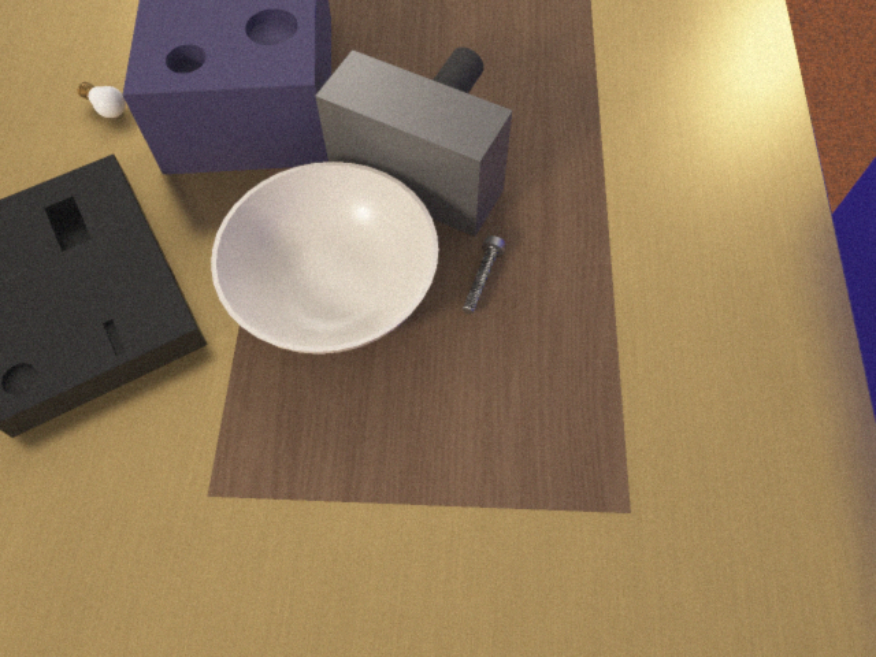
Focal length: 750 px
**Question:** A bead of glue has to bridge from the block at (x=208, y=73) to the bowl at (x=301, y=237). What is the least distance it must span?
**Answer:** 3.2 centimetres

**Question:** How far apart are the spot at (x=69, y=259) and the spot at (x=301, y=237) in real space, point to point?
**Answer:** 14.7 centimetres

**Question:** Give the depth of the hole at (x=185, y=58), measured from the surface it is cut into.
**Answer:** 1.7 centimetres

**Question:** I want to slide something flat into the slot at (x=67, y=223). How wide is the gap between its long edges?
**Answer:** 2.0 centimetres

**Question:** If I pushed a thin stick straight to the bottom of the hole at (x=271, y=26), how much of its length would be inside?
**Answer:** 0.9 centimetres

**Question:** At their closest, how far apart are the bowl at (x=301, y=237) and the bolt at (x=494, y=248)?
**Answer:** 3.0 centimetres

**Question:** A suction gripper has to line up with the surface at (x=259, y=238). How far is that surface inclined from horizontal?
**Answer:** 49°

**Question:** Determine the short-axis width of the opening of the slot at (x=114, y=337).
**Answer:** 0.6 centimetres

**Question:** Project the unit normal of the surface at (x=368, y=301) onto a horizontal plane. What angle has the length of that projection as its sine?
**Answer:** 2°

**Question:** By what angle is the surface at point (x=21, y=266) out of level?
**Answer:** 0°

